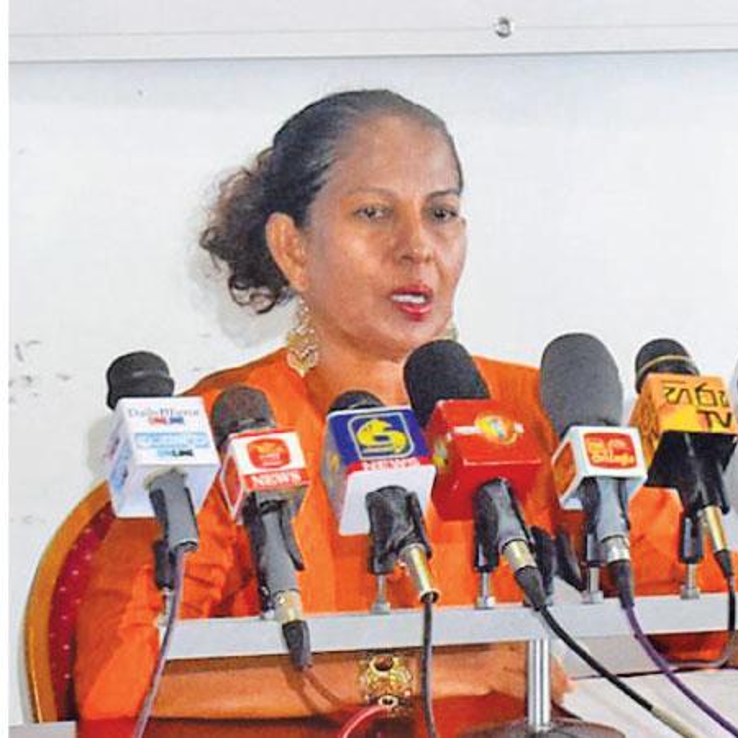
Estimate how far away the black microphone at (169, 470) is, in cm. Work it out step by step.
Opposite edges: (161, 356), (164, 591)
Actual span parallel to the image plane ~ 15.2 cm
Span in pixels = sqrt((164 - 161)**2 + (591 - 356)**2) = 235 px
Focal length ~ 3280 px
Distance = focal length * actual span / span in pixels = 3280 * 15.2 / 235 = 212.2 cm
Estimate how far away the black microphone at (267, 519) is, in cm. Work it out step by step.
Opposite edges: (253, 387), (297, 668)
Actual span parallel to the image plane ~ 18.5 cm
Span in pixels = sqrt((297 - 253)**2 + (668 - 387)**2) = 284 px
Distance = focal length * actual span / span in pixels = 3280 * 18.5 / 284 = 213.7 cm
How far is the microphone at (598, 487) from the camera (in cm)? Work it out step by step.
Opposite edges: (580, 332), (624, 608)
Actual span parallel to the image plane ~ 18.4 cm
Span in pixels = sqrt((624 - 580)**2 + (608 - 332)**2) = 279 px
Distance = focal length * actual span / span in pixels = 3280 * 18.4 / 279 = 216.3 cm
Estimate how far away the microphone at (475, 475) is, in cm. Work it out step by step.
Opposite edges: (463, 345), (526, 603)
Actual span parallel to the image plane ~ 17.3 cm
Span in pixels = sqrt((526 - 463)**2 + (603 - 345)**2) = 266 px
Distance = focal length * actual span / span in pixels = 3280 * 17.3 / 266 = 213.3 cm
